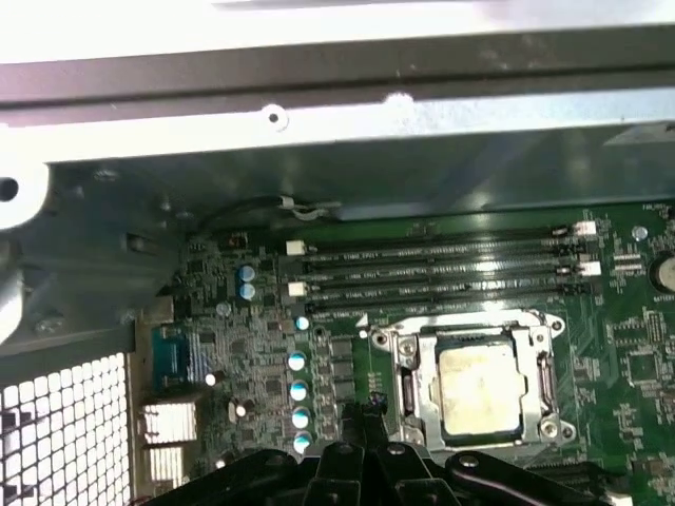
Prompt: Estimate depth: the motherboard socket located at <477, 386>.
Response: 21.4cm

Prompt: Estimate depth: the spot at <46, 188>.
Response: 7.7cm

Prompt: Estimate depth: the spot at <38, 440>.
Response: 12.7cm

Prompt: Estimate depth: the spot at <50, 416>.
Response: 13.3cm

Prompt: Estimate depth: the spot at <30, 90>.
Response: 7.5cm

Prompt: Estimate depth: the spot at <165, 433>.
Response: 18.9cm

